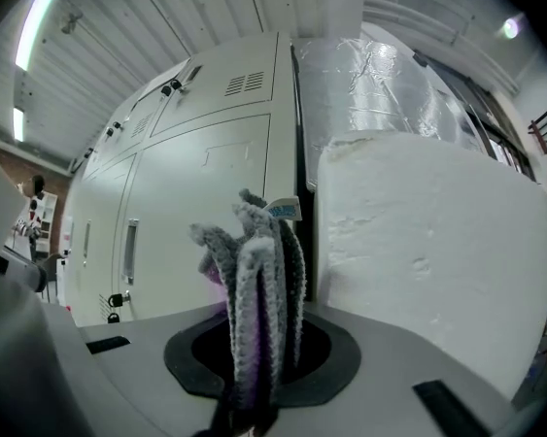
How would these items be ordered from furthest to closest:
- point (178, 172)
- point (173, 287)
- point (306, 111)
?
point (306, 111) > point (178, 172) > point (173, 287)

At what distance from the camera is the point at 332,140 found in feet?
0.32

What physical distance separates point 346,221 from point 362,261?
24mm

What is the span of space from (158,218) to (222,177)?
0.11m

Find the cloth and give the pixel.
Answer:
[261, 270]

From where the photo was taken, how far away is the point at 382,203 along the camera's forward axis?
75 mm

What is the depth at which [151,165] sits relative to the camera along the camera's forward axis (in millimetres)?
203

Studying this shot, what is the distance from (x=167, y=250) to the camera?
0.16 metres

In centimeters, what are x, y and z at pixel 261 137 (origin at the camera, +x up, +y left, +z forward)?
(10.0, 1.3, 16.8)

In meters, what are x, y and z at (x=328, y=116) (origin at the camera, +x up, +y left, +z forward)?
(0.197, -0.108, 0.247)

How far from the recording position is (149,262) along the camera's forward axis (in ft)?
0.52

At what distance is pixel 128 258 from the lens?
6.68 inches

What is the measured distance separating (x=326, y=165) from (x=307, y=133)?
0.19 metres

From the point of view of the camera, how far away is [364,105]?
239 millimetres

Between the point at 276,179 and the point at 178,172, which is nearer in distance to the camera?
the point at 276,179

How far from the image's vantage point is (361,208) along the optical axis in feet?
0.26

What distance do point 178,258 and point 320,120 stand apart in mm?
323

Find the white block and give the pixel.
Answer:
[433,270]

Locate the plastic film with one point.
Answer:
(375,78)

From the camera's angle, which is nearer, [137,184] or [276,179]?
[276,179]
